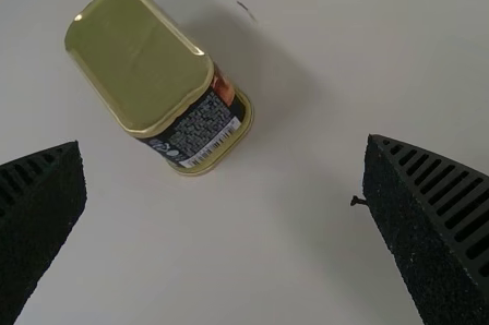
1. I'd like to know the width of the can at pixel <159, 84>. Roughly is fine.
5 cm
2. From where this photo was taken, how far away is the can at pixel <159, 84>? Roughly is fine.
19 cm
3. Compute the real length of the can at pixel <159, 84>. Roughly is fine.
11 cm
